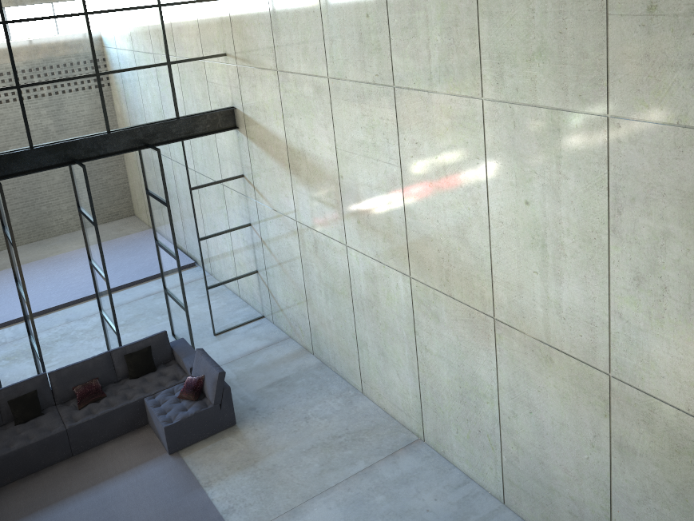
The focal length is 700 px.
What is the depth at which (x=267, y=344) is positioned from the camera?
1203 centimetres

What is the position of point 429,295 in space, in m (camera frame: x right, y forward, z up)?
(0.95, 8.18, -0.39)

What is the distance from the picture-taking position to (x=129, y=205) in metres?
19.1

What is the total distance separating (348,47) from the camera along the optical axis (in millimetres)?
8025

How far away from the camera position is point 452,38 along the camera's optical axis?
647 cm

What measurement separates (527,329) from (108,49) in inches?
284

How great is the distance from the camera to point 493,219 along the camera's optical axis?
6.80 meters

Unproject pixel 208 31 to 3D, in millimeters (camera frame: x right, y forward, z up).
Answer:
(-2209, 10824, 3620)

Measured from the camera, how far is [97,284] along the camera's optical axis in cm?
1155

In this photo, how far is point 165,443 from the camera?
9.63 m

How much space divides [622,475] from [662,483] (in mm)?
420

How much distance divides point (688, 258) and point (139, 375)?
7.98 metres

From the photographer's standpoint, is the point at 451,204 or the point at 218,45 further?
the point at 218,45

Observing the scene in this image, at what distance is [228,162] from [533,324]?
6.55 m

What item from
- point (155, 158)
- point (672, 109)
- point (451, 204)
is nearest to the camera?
point (672, 109)

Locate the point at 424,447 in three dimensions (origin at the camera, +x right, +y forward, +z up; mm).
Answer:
(977, 9211, -2313)

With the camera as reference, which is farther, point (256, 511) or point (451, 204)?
point (256, 511)

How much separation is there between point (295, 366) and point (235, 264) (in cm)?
218

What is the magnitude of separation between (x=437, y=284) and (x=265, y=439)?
341cm

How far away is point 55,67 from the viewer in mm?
9812

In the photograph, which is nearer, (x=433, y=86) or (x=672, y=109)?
(x=672, y=109)

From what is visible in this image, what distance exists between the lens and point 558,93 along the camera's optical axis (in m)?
5.61

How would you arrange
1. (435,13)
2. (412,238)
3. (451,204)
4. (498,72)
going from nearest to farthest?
(498,72)
(435,13)
(451,204)
(412,238)
